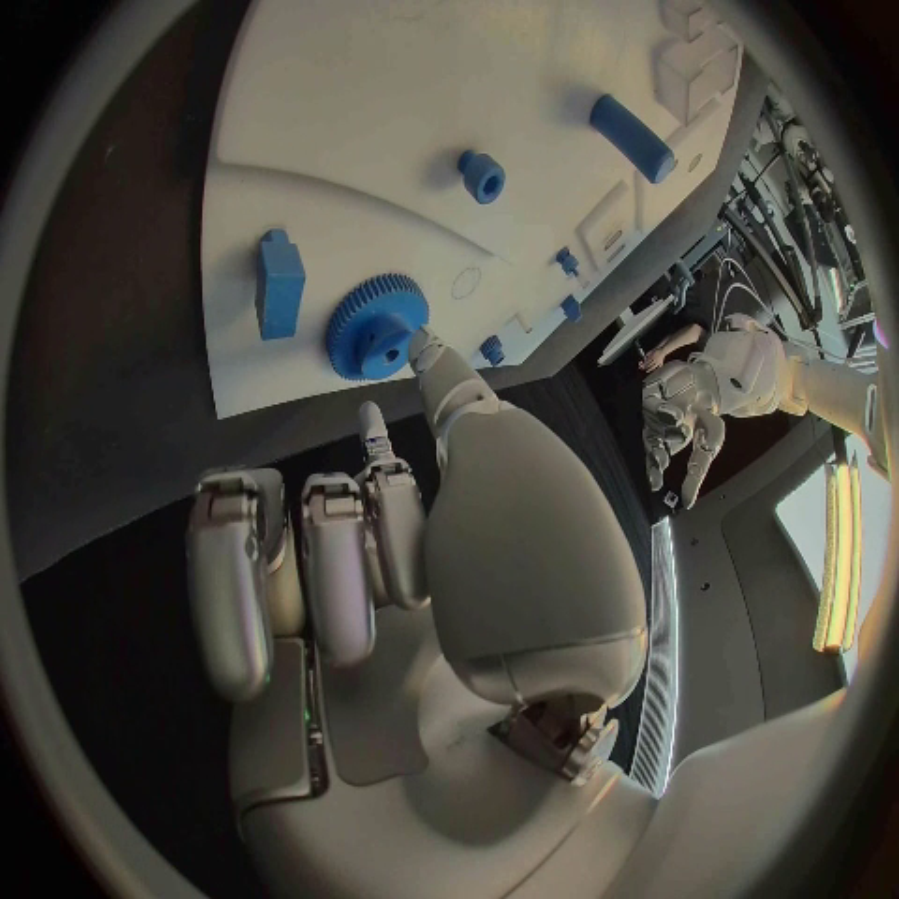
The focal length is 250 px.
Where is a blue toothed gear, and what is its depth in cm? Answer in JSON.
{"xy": [373, 326], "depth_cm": 11.3}
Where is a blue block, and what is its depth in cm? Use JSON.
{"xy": [280, 270], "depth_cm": 5.6}
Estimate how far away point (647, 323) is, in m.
1.16
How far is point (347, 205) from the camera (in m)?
0.07
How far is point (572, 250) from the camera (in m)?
0.18
